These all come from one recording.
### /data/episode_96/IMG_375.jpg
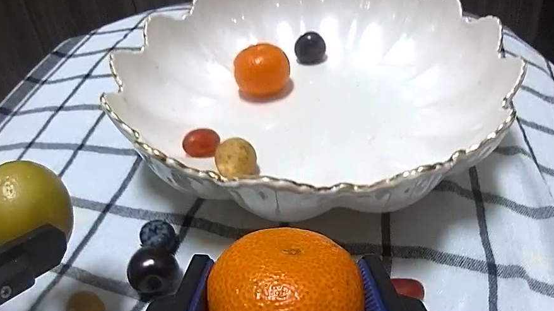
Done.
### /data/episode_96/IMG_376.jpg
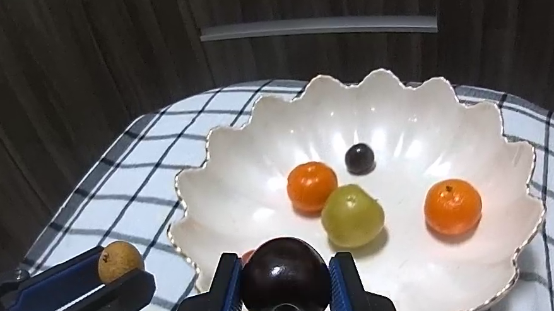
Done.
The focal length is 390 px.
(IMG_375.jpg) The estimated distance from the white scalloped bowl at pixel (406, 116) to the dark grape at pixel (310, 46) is 10.5 cm.
